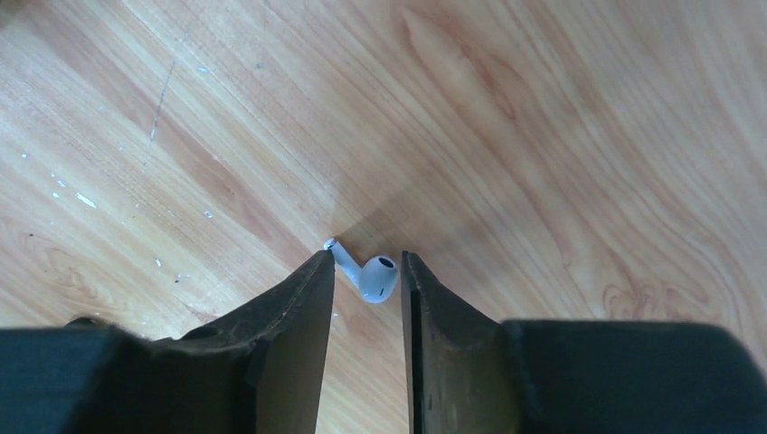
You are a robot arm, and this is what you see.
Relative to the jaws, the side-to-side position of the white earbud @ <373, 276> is 0.003 metres to the right.
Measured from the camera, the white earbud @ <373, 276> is 0.153 metres away.
